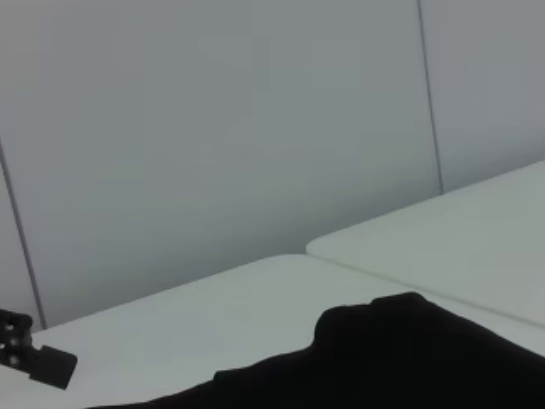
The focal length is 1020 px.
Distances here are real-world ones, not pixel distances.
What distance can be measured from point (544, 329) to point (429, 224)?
0.262 m

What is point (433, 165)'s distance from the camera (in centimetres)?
95.6

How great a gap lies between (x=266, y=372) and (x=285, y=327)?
9.4 centimetres

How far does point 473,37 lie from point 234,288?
13.66 inches

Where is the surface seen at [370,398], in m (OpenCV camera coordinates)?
(0.053, 0.103, 0.543)

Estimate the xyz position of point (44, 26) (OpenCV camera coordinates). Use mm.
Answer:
(-174, -136, 783)

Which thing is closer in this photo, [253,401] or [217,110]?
[253,401]

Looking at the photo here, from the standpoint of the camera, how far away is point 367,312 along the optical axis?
2.175 feet

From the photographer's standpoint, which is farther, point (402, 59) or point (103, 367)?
point (402, 59)

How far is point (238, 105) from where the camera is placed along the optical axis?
2.827 feet

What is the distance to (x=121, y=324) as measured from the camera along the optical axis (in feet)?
2.460

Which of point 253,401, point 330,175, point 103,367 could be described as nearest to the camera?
point 253,401

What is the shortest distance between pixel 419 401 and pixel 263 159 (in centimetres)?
38.6

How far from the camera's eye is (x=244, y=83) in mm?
860

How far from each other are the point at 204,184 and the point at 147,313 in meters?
0.147

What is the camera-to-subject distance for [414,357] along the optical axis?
1.919ft

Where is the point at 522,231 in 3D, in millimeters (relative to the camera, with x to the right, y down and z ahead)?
(192, 21, 788)

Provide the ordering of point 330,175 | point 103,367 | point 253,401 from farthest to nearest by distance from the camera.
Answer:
point 330,175 → point 103,367 → point 253,401

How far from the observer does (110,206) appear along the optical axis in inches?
32.73

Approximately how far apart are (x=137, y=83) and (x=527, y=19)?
0.384 metres

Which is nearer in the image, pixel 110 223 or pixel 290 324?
pixel 290 324

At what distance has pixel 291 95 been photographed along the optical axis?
34.67 inches

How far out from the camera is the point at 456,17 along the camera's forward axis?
934 millimetres
